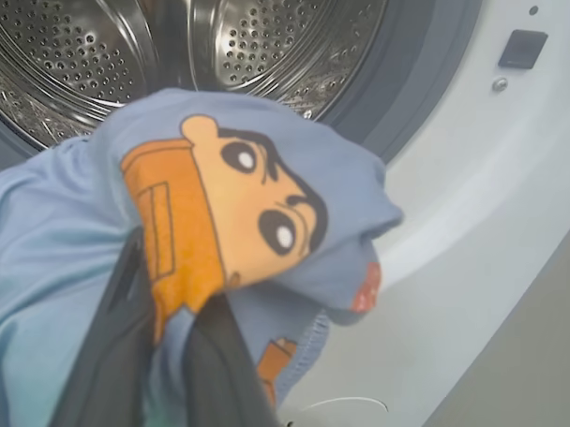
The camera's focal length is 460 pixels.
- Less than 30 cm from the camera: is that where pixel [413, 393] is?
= Nope.
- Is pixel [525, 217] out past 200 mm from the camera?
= Yep.
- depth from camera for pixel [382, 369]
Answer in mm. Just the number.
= 462
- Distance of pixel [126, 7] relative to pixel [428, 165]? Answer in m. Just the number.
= 0.386
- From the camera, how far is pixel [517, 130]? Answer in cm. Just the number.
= 32.6
